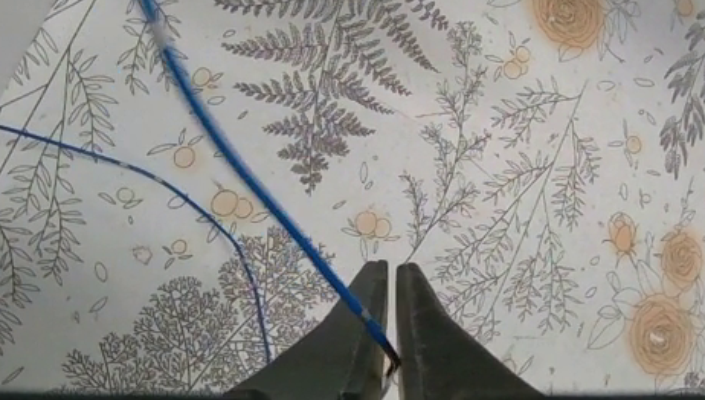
How far is it from the spot at 6,270 over to the flowered cloth seen at 606,122, in millimetres? No need to be exact. It may not be in the frame, in which case answer null.
274
In terms of distance from the camera, does the spot at 142,241 exceed the spot at 624,289?
no
Does the spot at 678,358 or the spot at 338,397 sit farther from the camera?
spot at 678,358
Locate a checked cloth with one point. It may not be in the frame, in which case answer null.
null
